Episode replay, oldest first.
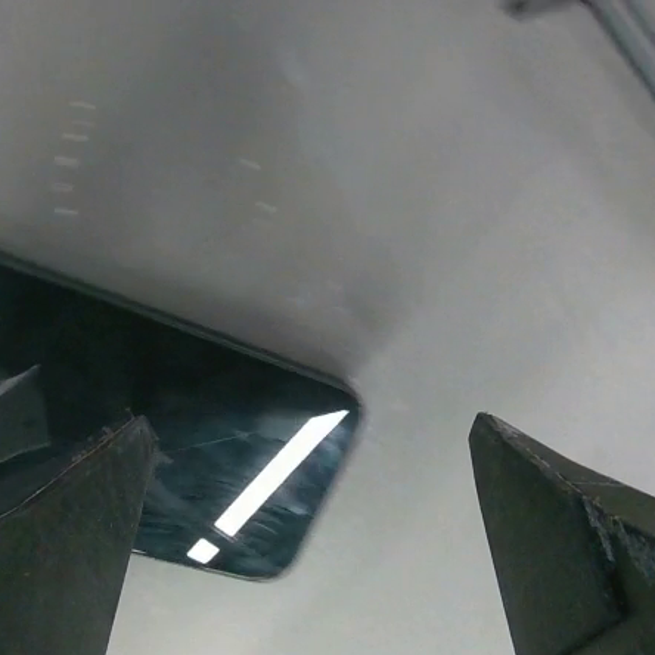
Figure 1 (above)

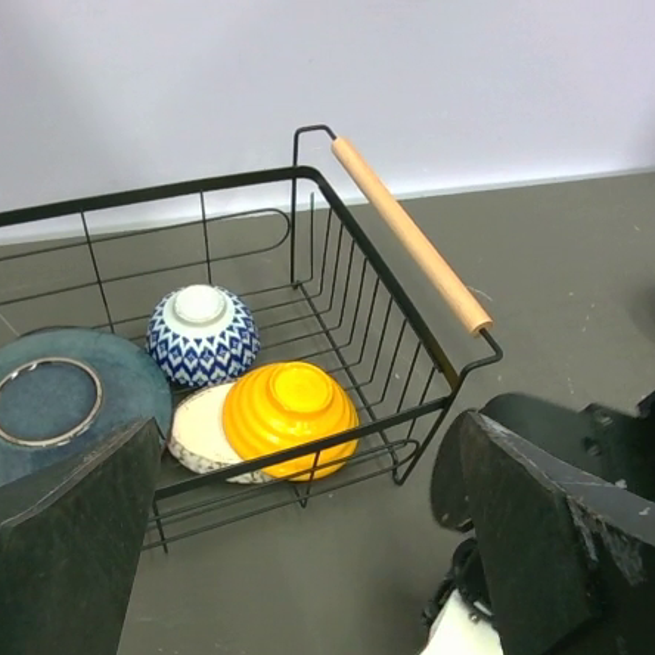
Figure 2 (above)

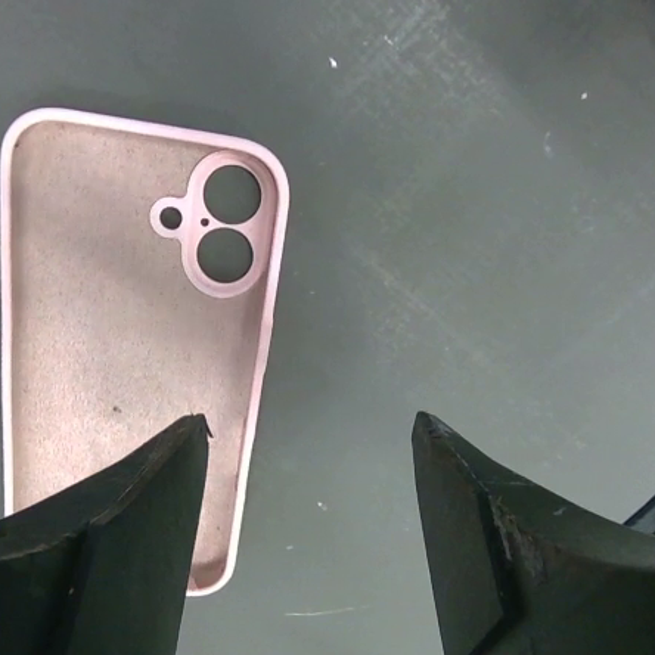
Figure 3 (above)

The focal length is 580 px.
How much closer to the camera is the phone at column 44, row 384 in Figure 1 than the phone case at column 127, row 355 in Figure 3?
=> 2.5 cm
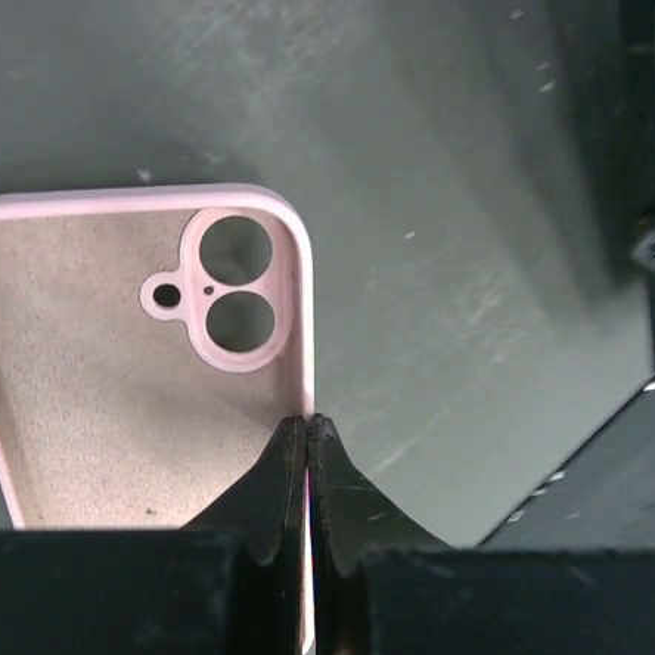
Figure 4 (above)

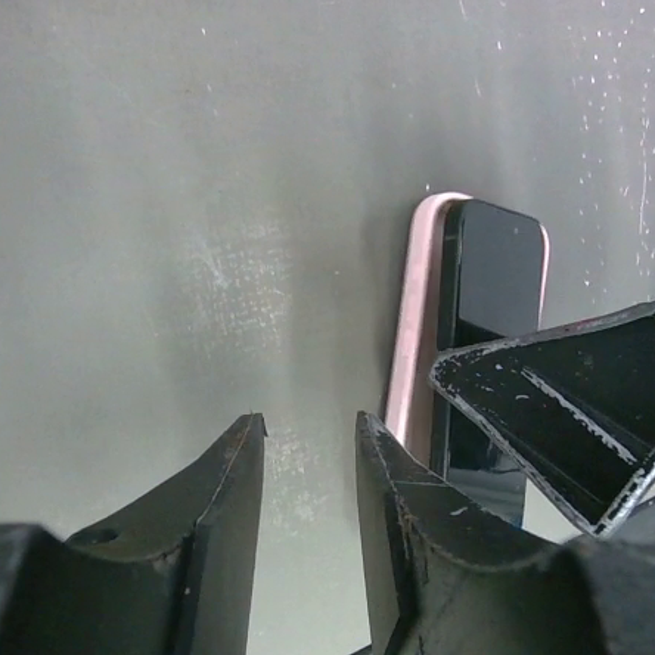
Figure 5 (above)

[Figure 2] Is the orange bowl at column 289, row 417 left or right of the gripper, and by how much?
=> 1.5 cm to the left
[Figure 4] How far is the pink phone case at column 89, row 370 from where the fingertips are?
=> 5.6 cm
